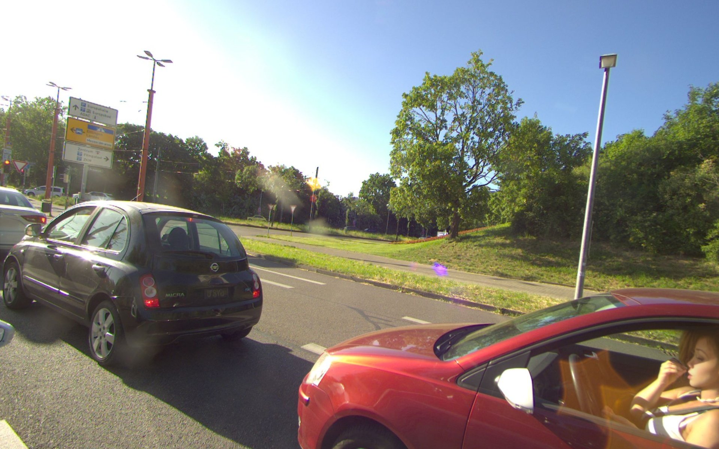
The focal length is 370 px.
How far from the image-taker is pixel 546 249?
62.9ft

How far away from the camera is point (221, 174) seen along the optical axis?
73.2 m

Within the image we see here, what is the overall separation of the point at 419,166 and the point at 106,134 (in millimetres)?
17469

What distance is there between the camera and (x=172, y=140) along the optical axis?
66539 mm

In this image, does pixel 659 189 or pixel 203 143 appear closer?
pixel 659 189

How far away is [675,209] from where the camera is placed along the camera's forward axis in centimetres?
1684

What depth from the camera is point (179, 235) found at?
15.1 feet

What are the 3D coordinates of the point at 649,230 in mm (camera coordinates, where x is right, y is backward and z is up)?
(13022, -16672, 189)

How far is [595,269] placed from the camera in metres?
16.1

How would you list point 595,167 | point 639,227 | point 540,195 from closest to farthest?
point 595,167
point 639,227
point 540,195

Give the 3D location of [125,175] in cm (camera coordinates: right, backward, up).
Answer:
(-3990, -6253, 963)

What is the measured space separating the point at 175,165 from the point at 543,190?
62196 millimetres

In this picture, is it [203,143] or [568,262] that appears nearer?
[568,262]

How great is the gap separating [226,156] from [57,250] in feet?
246

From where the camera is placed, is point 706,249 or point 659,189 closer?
point 706,249

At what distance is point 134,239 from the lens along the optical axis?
11.7 ft

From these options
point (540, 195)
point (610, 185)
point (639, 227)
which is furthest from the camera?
point (540, 195)

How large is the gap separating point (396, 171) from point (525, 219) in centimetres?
849

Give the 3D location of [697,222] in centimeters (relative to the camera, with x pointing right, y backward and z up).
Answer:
(1410, -1547, 48)

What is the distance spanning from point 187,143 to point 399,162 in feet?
210

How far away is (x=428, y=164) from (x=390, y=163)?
133 inches

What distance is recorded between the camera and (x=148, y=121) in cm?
2934

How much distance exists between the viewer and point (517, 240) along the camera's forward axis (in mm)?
21175
